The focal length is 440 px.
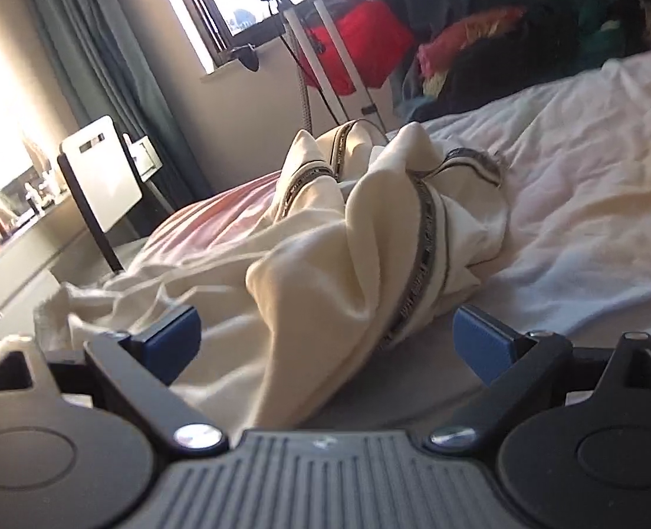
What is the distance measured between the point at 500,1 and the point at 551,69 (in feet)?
1.63

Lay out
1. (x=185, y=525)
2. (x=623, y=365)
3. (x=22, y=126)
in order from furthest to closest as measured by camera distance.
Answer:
(x=22, y=126) → (x=623, y=365) → (x=185, y=525)

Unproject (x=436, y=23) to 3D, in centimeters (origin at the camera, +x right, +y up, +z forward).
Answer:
(38.4, 81.1, 129.7)

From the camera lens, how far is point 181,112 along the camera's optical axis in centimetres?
178.1

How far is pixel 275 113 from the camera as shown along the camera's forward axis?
169.0 centimetres

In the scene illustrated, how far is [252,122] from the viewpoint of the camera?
173.3 cm

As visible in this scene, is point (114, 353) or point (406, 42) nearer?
point (114, 353)

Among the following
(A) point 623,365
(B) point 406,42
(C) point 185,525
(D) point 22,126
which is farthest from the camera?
(D) point 22,126

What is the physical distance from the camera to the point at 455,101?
3.342 ft

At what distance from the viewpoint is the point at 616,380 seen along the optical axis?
6.9 centimetres

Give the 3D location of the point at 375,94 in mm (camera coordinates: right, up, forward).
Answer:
(171, 579, 1410)

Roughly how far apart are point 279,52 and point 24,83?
4.069ft

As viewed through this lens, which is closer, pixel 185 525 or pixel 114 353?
pixel 185 525

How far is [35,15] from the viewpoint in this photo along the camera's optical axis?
1531 mm

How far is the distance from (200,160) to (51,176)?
2.566 ft

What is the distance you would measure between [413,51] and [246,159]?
0.86m

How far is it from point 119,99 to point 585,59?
1814mm

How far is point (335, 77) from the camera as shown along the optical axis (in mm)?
1235

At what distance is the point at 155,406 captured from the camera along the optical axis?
0.218ft

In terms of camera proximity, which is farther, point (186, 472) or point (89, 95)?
point (89, 95)

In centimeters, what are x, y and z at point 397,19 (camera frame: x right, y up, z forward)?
(24.8, 82.9, 131.3)

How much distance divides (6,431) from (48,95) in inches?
88.74

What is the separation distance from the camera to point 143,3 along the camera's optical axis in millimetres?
1528
